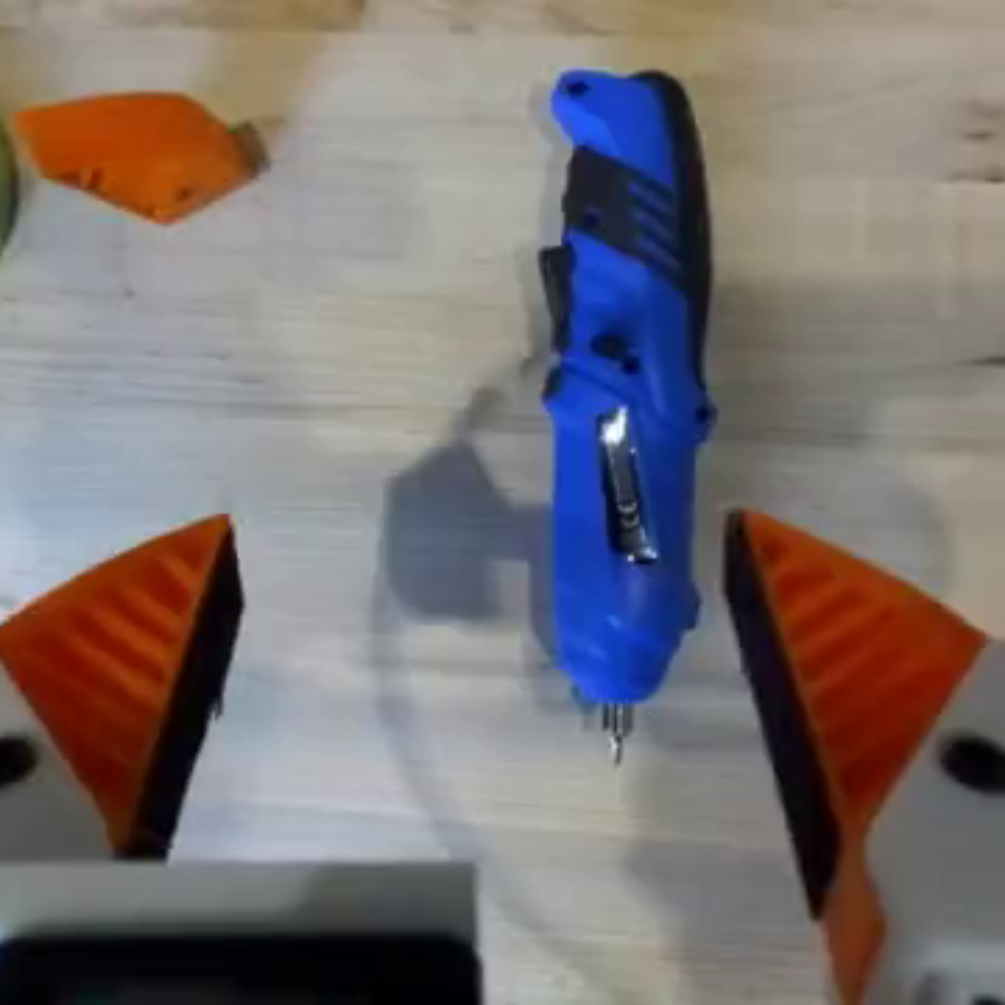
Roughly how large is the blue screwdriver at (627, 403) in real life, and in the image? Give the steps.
Real size ~ 22.1 cm
Opposite edges: (622, 75), (633, 726)
Size in the image = sqrt((633 - 622)**2 + (726 - 75)**2) = 651 px
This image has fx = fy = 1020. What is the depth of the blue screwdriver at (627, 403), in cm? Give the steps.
Depth = focal length * real size / size in the image = 1020 * 22.1 / 651 = 34.6 cm
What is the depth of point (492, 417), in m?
0.366
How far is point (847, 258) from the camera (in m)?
0.349
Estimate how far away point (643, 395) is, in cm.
32.0
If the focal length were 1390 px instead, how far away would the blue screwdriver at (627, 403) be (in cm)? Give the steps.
Depth = focal length * real size / size in the image = 1390 * 22.1 / 651 = 47.2 cm
